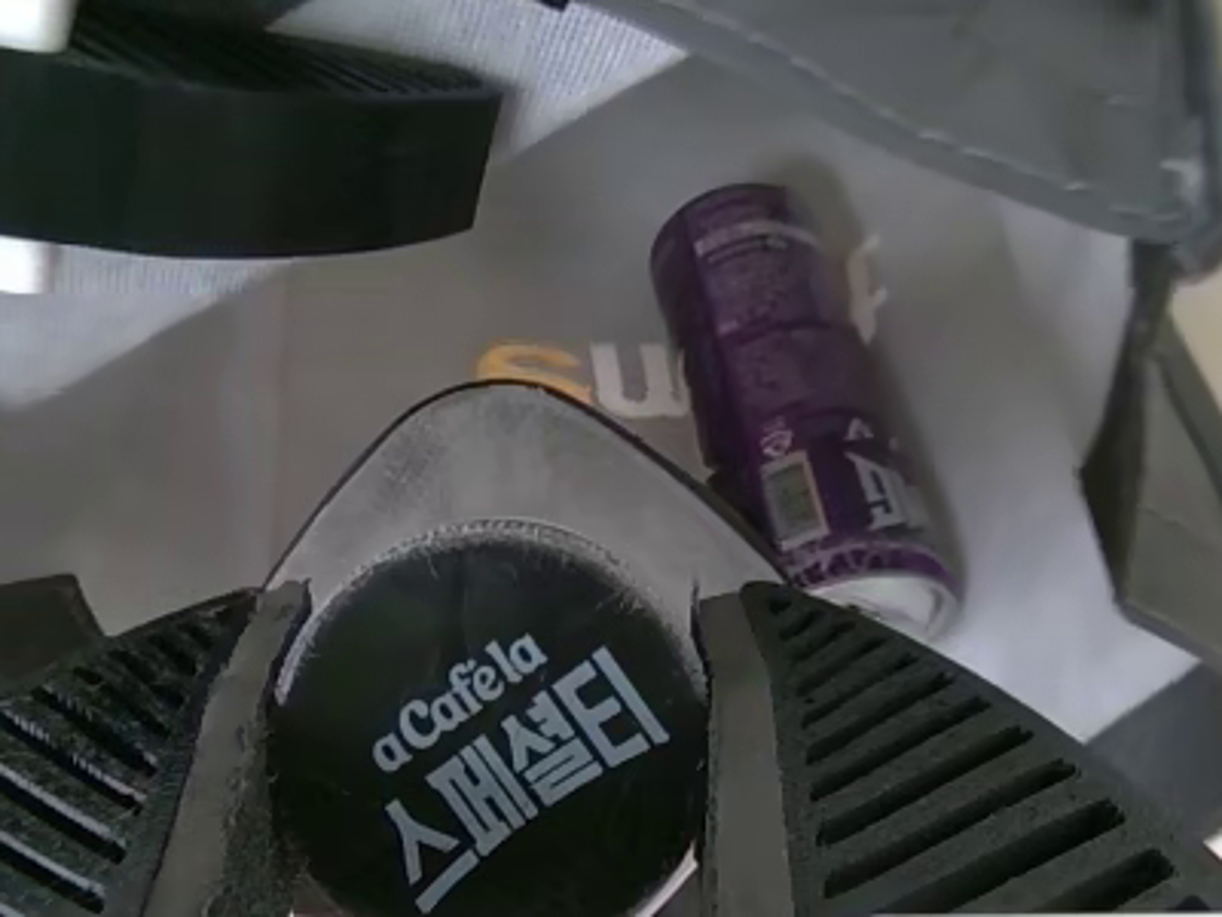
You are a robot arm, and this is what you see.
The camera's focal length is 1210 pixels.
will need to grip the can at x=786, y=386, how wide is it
around 5.4 cm
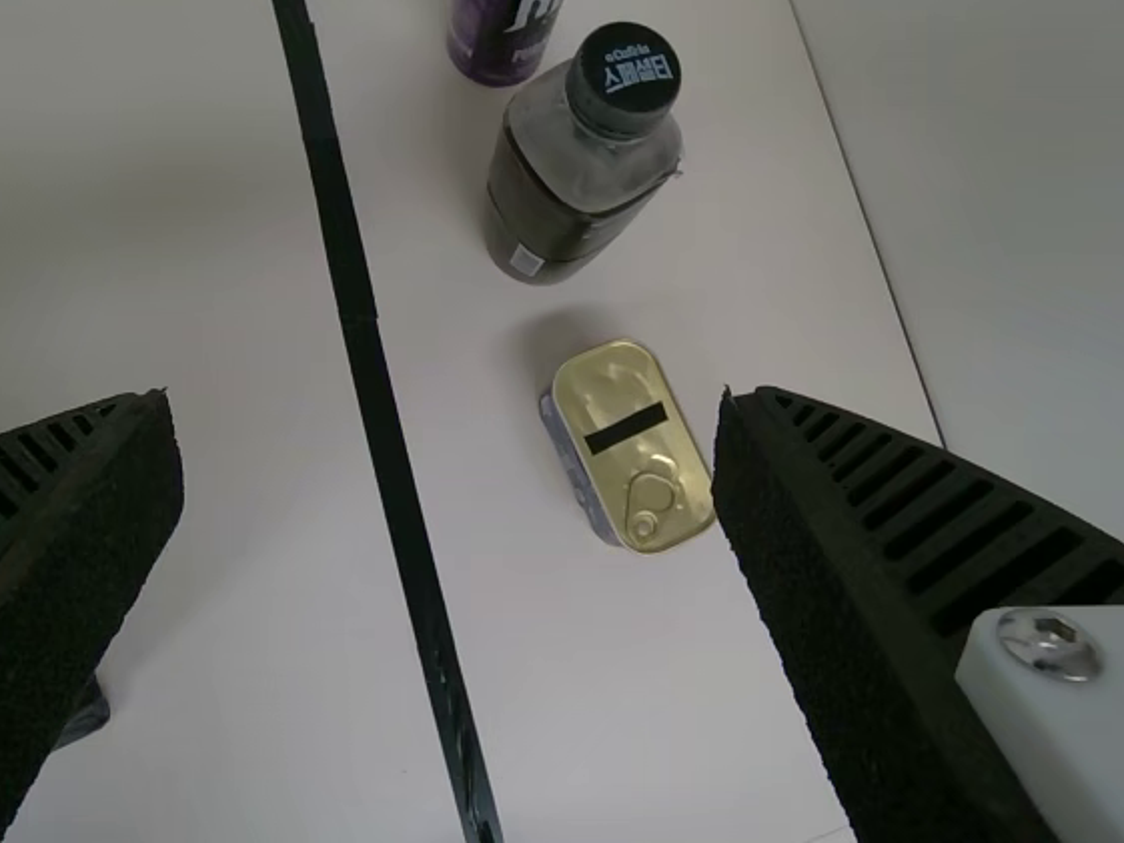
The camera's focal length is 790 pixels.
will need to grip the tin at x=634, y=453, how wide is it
around 6.2 cm
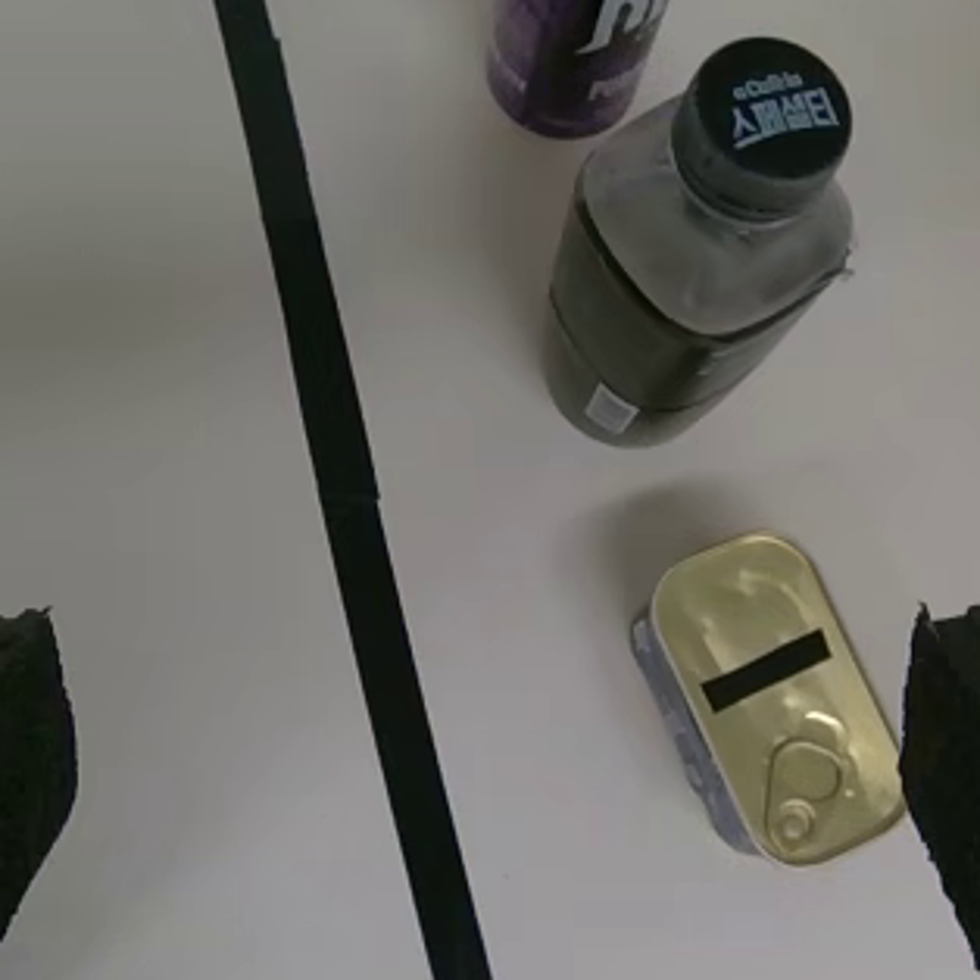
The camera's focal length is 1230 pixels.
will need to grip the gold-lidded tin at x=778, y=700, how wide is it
around 6.2 cm
